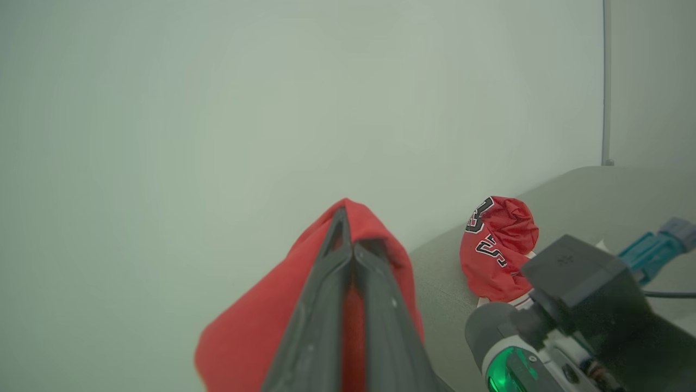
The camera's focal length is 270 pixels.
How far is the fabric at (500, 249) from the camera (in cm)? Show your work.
True size ≈ 13.2 cm
Opposite edges: (461, 244), (528, 253)
Apparent size = √((528 − 461)² + (253 − 244)²) = 68 px
Distance from the camera = focal length × true size / apparent size = 270 × 13.2 / 68 = 52.4 cm
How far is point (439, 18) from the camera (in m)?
0.70
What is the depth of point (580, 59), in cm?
112.2
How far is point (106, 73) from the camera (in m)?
0.41
